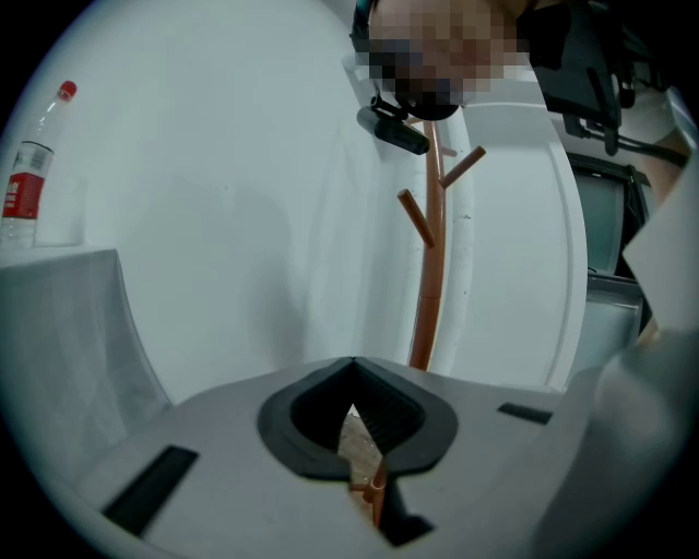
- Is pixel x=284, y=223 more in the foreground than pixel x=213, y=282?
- No.
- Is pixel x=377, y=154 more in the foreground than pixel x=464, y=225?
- No.
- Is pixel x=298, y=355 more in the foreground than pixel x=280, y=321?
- No.
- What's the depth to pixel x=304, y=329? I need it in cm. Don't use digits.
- Fifty-nine centimetres.
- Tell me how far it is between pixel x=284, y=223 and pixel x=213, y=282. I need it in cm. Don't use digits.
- Twenty-five centimetres.
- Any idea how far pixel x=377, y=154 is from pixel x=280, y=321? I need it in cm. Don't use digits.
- One hundred four centimetres.
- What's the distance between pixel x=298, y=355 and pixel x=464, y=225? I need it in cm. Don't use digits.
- Seventy-seven centimetres.
